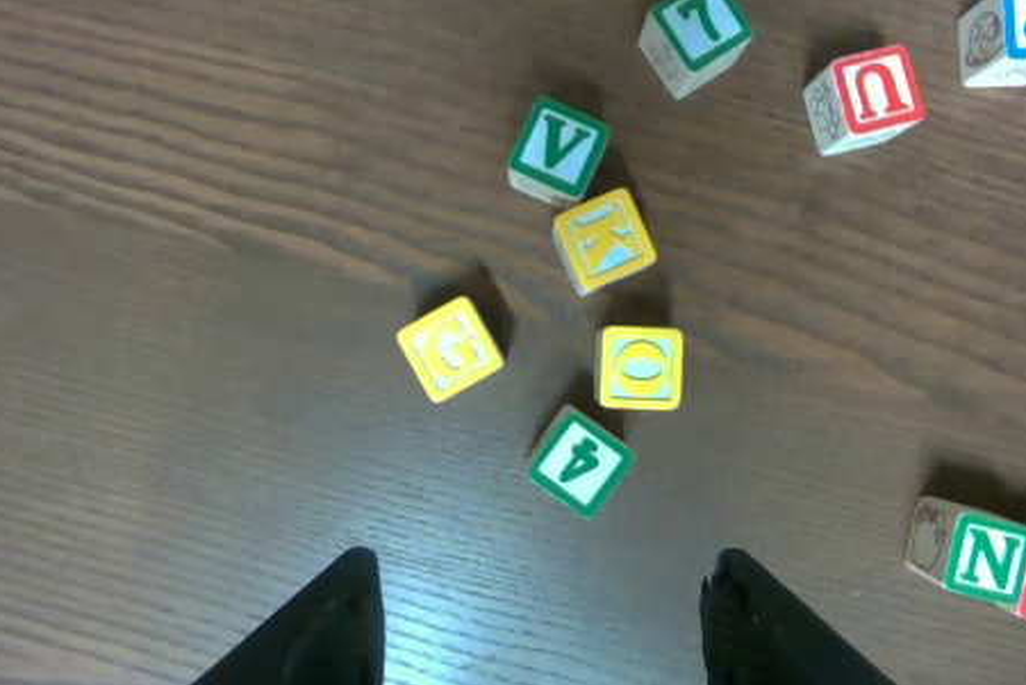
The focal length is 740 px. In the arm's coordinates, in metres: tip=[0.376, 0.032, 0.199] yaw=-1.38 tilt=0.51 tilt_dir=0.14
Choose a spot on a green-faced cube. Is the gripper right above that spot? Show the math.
Green-faced cube: pixel (581, 456)
Where the gripper would land: (519, 442)
Error right in the picture ≈ 0.022 m
Error up in the picture ≈ -0.001 m
Picture right, in the arm's axes = (cos(yaw), sin(yaw)) = (cos(-1.38), sin(-1.38)) = (0.190, -0.982)
Picture up, in the arm's axes = (-sin(yaw), cos(yaw)) = (0.982, 0.190)
Move = error right · picture right + error up · picture up = 0.022 · (0.190, -0.982) + (-0.001) · (0.982, 0.190) = (0.003, -0.022) m
New position = tip + move = (0.376, 0.032) + (0.003, -0.022) = (0.379, 0.010) m
Length of the move = √(0.003² + (-0.022)²) = 0.022 m
Lined up (within 0.02 m)? 0.022 ≥ 0.02, so no
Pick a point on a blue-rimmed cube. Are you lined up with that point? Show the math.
Blue-rimmed cube: pixel (1020, 32)
Where the gripper would land: (519, 442)
Error right in the picture ≈ 0.188 m
Error up in the picture ≈ 0.159 m
Picture right, in the arm's axes = (cos(yaw), sin(yaw)) = (cos(-1.38), sin(-1.38)) = (0.190, -0.982)
Picture up, in the arm's axes = (-sin(yaw), cos(yaw)) = (0.982, 0.190)
Move = error right · picture right + error up · picture up = 0.188 · (0.190, -0.982) + 0.159 · (0.982, 0.190) = (0.192, -0.154) m
New position = tip + move = (0.376, 0.032) + (0.192, -0.154) = (0.568, -0.122) m
Length of the move = √(0.192² + (-0.154)²) = 0.246 m
Lined up (within 0.02 m)? 0.246 ≥ 0.02, so no
